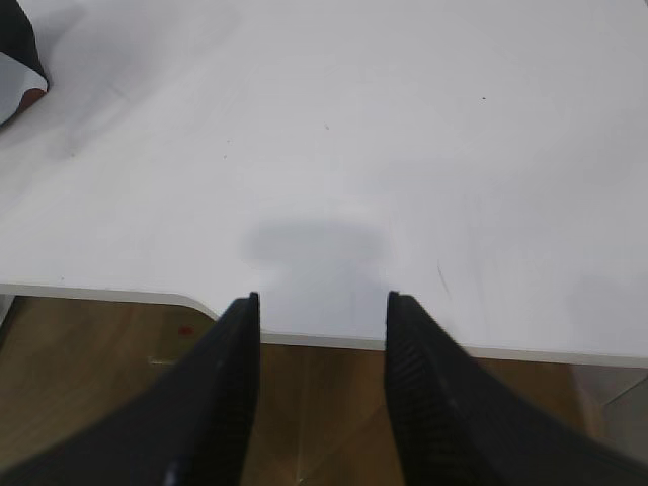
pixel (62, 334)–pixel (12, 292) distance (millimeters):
958
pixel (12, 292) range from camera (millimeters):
359
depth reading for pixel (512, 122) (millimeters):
457
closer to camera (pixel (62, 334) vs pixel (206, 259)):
pixel (206, 259)
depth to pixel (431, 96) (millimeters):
476
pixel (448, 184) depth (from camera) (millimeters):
412
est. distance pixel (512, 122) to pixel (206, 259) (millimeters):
300
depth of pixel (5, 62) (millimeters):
432
